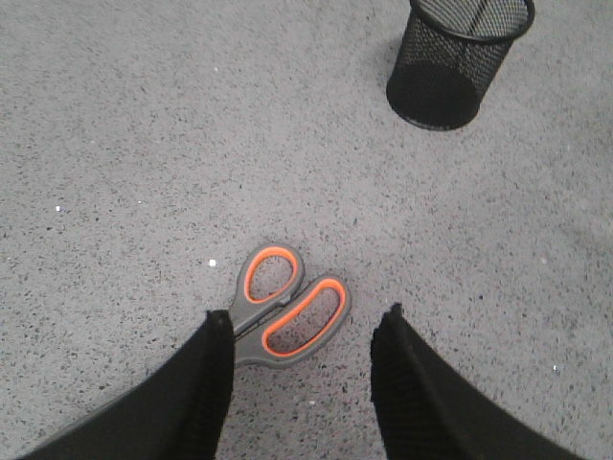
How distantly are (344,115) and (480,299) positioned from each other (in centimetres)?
18.3

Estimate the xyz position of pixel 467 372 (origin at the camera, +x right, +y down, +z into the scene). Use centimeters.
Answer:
(10.1, 10.1, 29.9)

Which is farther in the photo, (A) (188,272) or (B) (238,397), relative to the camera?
(A) (188,272)

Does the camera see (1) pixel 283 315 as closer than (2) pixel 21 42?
Yes

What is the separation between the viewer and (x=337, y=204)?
35.5 cm

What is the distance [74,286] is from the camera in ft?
1.004

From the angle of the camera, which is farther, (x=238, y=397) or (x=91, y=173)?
(x=91, y=173)

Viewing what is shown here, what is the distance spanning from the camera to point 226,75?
16.19 inches

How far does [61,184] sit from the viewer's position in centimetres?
34.3

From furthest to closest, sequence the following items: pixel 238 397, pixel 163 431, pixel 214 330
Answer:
pixel 238 397, pixel 214 330, pixel 163 431

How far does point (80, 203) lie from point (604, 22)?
0.533m

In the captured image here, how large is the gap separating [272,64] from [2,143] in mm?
223

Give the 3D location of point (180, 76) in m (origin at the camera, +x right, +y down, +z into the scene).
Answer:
(-0.108, -0.115, 0.406)

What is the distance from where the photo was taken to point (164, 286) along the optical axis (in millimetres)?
312

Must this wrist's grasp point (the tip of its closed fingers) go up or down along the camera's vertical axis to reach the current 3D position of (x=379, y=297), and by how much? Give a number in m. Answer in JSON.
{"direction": "down", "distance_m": 0.026}

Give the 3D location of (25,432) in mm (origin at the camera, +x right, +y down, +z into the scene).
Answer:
(-155, 122, 262)

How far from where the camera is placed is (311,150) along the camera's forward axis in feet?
1.241

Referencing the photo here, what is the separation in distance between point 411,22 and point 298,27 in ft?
0.441

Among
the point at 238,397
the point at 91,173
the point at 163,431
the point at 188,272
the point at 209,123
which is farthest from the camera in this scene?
the point at 209,123

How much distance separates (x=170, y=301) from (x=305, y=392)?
0.103 m

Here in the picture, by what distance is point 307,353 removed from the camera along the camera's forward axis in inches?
11.32

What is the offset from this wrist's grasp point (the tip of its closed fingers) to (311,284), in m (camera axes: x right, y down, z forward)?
(0.003, 0.015, 0.196)

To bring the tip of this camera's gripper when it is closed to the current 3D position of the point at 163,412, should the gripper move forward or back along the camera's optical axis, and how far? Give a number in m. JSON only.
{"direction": "back", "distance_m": 0.045}

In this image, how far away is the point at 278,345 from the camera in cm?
29.9

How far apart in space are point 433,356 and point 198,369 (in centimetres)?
4.4

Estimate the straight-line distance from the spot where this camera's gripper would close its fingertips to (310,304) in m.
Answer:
0.200

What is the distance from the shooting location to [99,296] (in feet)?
0.996
